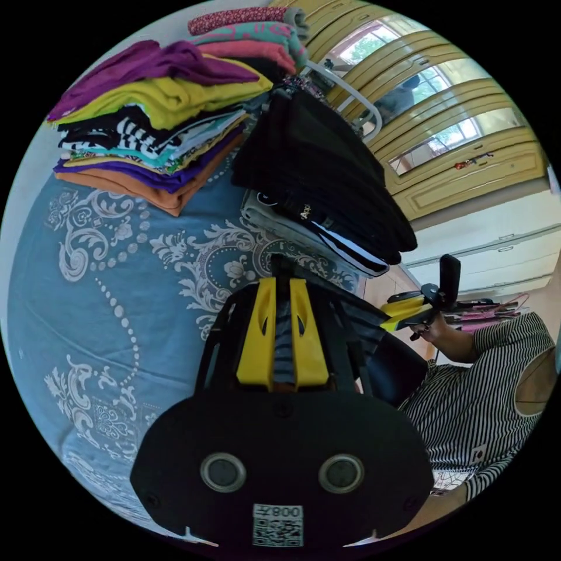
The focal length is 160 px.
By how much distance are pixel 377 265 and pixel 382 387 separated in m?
0.477

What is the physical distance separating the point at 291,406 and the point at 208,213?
0.398 meters

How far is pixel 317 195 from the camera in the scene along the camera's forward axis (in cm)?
28.0

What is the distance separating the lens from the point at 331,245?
405 millimetres

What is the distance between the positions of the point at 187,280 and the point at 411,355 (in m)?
0.848

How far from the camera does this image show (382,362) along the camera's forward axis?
52.3 cm

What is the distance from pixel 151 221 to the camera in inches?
11.13

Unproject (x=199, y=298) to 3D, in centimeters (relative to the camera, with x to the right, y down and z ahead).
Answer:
(-17.0, 2.7, 31.6)

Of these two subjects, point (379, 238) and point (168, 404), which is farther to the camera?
point (379, 238)

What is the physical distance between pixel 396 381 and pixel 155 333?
802mm

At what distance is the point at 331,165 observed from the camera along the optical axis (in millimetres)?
216

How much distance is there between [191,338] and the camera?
0.298 meters

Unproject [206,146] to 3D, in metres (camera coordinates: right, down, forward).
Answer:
(-0.163, -0.299, 0.257)

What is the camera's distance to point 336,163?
212mm

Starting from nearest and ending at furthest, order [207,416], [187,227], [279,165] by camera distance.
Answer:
[207,416] → [279,165] → [187,227]

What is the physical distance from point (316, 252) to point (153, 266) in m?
0.408

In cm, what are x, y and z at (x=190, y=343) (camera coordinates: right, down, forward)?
(-18.8, 12.0, 29.5)

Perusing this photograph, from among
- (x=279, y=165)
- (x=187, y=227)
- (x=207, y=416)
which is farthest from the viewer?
(x=187, y=227)

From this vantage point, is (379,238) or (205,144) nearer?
(205,144)

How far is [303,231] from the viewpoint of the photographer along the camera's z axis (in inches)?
15.40

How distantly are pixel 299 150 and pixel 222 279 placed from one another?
286mm

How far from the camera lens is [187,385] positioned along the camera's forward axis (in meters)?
0.277

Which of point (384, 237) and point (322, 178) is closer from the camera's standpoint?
point (322, 178)
